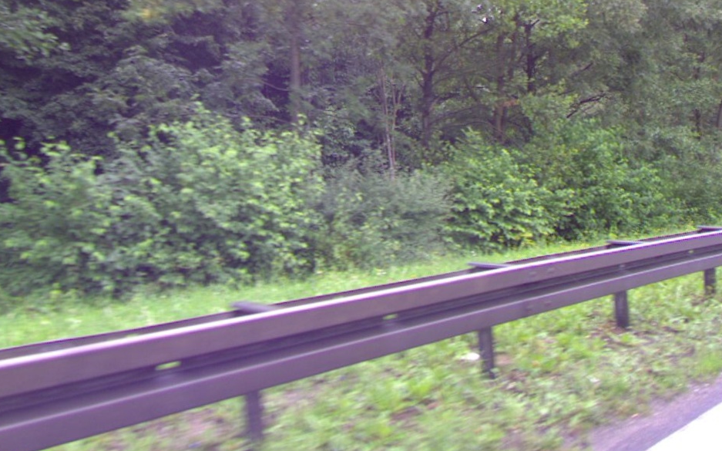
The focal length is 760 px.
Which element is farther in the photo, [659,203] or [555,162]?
[659,203]

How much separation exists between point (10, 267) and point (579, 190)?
1216 cm

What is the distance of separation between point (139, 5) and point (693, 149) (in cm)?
1512

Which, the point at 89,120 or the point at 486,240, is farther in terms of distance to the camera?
the point at 89,120

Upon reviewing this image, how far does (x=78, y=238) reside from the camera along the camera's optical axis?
9.18 metres

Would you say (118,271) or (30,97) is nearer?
(118,271)

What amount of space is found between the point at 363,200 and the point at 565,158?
18.9 ft

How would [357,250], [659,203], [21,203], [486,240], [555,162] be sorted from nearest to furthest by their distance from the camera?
1. [21,203]
2. [357,250]
3. [486,240]
4. [555,162]
5. [659,203]

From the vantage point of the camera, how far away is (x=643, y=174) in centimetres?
1834

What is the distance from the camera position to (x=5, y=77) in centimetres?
2195

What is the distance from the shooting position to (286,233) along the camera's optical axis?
36.1 feet

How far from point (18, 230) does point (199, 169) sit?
2301 mm

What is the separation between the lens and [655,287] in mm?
8337

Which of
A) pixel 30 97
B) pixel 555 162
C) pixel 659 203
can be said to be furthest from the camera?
pixel 30 97

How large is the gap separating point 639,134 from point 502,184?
20.6 ft

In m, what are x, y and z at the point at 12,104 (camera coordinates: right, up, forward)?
(-10.09, 3.32, 20.76)

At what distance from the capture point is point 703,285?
28.7ft

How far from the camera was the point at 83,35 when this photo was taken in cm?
2293

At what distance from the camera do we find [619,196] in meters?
17.5

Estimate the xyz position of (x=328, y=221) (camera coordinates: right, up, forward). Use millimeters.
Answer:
(-496, 46, 11461)

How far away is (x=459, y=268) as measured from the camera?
33.7 feet

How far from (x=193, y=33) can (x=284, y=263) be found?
17.4 metres

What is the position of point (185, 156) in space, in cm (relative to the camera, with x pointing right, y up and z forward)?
(-244, 91, 1043)
